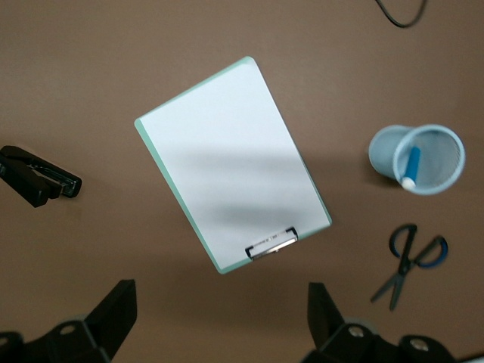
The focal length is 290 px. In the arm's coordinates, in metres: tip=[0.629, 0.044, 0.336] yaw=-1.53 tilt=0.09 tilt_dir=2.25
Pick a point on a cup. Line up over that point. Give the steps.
Cup: pixel (434, 135)
Going straight down, the gripper lands at: (249, 184)
Error right in the image: about 0.258 m
Error up in the image: about 0.081 m
Image right, in the arm's axes = (cos(yaw), sin(yaw)) = (cos(-1.53), sin(-1.53)) = (0.041, -0.999)
Image up, in the arm's axes = (-sin(yaw), cos(yaw)) = (0.999, 0.041)
Move = error right * image right + error up * image up = 0.258 * (0.041, -0.999) + 0.081 * (0.999, 0.041) = (0.091, -0.254) m
New position = tip + move = (0.629, 0.044) + (0.091, -0.254) = (0.720, -0.210) m
Distance to move = sqrt(0.091^2 + (-0.254)^2) = 0.270 m
Lined up already (within 0.02 m)? 0.270 >= 0.02, so no
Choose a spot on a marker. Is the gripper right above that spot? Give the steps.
Marker: pixel (411, 167)
Going straight down, the gripper lands at: (249, 184)
Error right in the image: about 0.220 m
Error up in the image: about 0.039 m
Image right, in the arm's axes = (cos(yaw), sin(yaw)) = (cos(-1.53), sin(-1.53)) = (0.041, -0.999)
Image up, in the arm's axes = (-sin(yaw), cos(yaw)) = (0.999, 0.041)
Move = error right * image right + error up * image up = 0.220 * (0.041, -0.999) + 0.039 * (0.999, 0.041) = (0.048, -0.218) m
New position = tip + move = (0.629, 0.044) + (0.048, -0.218) = (0.677, -0.174) m
Distance to move = sqrt(0.048^2 + (-0.218)^2) = 0.223 m
Lined up (within 0.02 m)? 0.223 >= 0.02, so no
